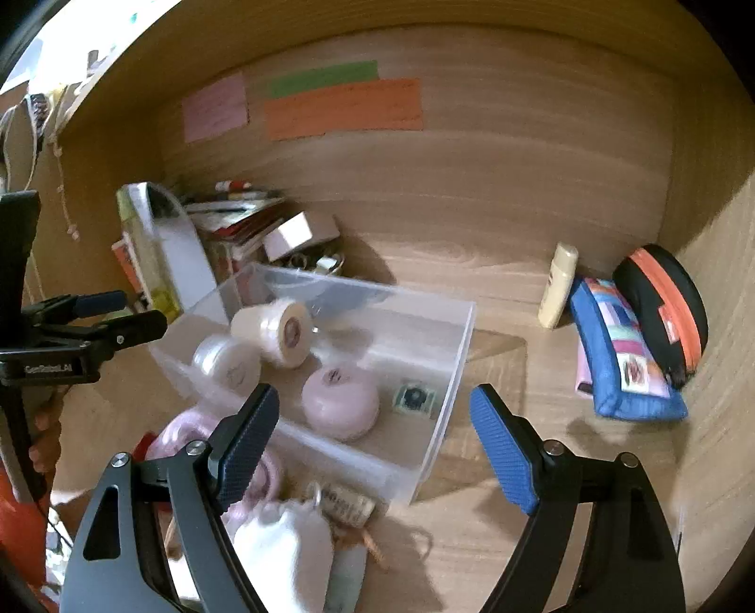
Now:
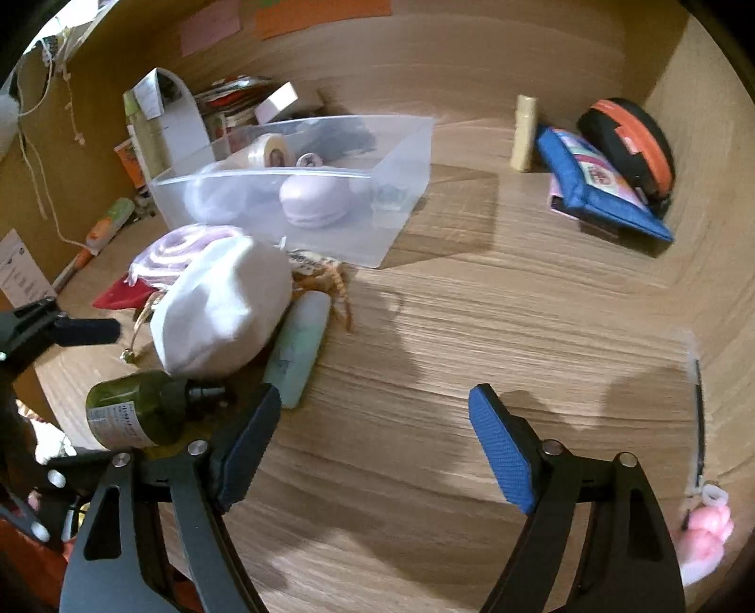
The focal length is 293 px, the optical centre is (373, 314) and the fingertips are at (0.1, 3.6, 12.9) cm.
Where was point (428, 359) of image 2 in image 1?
[454, 595]
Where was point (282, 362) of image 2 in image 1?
[331, 607]
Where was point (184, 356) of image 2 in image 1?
out of view
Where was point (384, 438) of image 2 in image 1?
out of view
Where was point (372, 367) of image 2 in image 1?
[404, 604]
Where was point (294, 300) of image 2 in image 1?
[335, 556]
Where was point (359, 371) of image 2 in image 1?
[393, 606]
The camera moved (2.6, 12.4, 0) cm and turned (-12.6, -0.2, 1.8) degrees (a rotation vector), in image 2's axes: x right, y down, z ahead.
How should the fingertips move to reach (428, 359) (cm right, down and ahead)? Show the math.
Match in image 1: (454, 595)
Lens distortion: too large to triangulate
Depth ≈ 15.1 cm
Right of the camera = (x - centre x) * depth / focal length = (428 - 373) * 15.1 / 293 = 2.8 cm
Down from the camera = (y - centre y) * depth / focal length = (359 - 314) * 15.1 / 293 = 2.3 cm
From the fingertips = (right, down, depth) - fingertips = (2.8, 2.3, 15.1) - (0.1, 3.6, 12.9) = (2.7, -1.3, 2.2) cm
Would closing now pinch that exact spot? no
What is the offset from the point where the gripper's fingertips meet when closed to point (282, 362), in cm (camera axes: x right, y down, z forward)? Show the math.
Match in image 1: (331, 607)
Lens distortion: too large to triangulate
Depth ≈ 13.8 cm
Right of the camera ≈ -4.5 cm
Down from the camera ≈ 2.4 cm
From the fingertips = (right, down, depth) - fingertips = (-4.5, 2.4, 13.8) - (0.1, 3.6, 12.9) = (-4.6, -1.2, 0.9) cm
Would closing now pinch that exact spot? maybe
